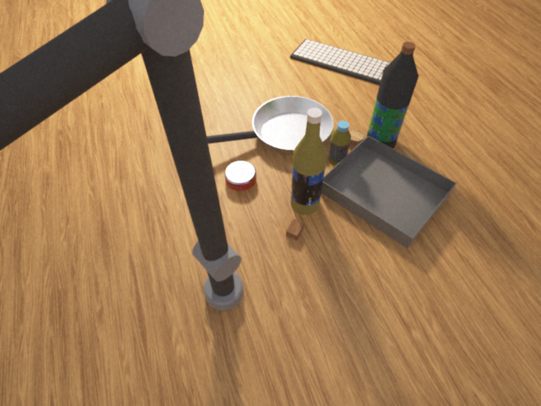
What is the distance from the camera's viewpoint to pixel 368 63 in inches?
55.29

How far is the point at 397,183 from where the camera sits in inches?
42.45

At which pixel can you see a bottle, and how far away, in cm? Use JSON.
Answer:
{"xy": [308, 167], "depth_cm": 87.8}

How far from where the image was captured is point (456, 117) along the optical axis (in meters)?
1.25

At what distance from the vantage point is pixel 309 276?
35.87 inches

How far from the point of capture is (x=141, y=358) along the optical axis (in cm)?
79.9

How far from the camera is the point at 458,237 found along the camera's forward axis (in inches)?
38.40

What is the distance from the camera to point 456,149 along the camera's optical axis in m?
1.16

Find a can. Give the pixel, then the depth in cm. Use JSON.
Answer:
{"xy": [240, 176], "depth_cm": 105.4}

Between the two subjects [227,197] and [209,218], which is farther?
[227,197]

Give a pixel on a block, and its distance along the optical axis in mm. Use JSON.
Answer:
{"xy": [295, 229], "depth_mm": 964}

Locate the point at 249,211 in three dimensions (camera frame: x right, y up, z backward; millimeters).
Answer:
(-54, -22, -1026)

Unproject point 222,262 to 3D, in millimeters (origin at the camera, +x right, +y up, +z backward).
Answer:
(-86, -108, -715)

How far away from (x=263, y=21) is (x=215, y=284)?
122.0cm

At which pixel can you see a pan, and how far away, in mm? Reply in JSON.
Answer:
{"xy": [281, 124], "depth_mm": 1227}

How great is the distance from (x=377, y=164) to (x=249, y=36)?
78.6 centimetres

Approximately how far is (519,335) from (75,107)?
4.510 ft

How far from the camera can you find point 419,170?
1079 millimetres

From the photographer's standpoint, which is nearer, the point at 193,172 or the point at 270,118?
the point at 193,172

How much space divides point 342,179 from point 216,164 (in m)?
0.36

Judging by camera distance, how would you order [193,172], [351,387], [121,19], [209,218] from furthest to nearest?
[351,387] > [209,218] > [193,172] > [121,19]
